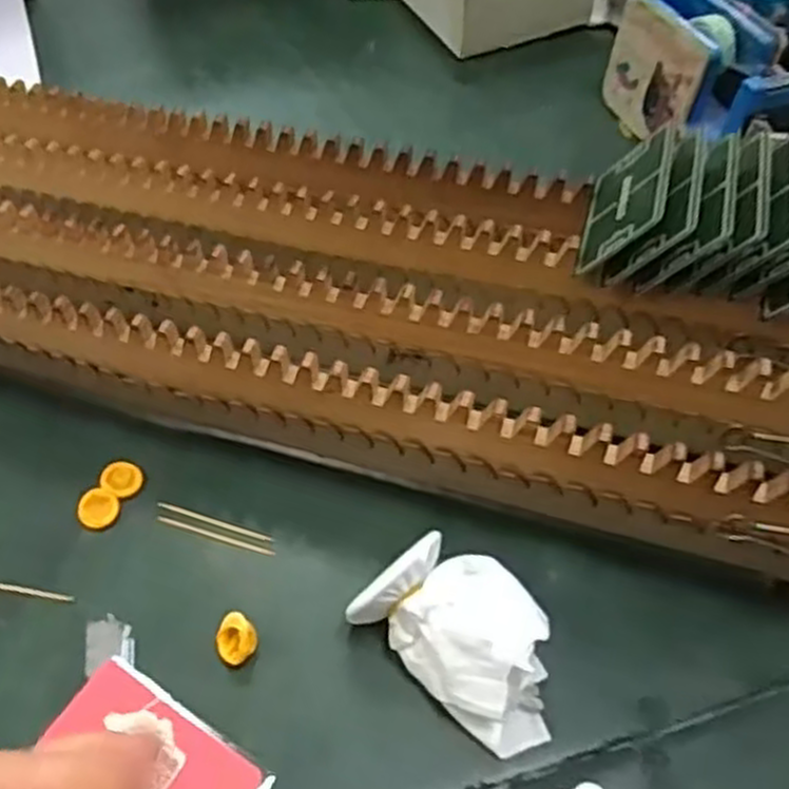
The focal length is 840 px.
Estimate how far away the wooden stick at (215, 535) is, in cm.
41.5
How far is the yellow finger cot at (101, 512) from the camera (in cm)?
41.9
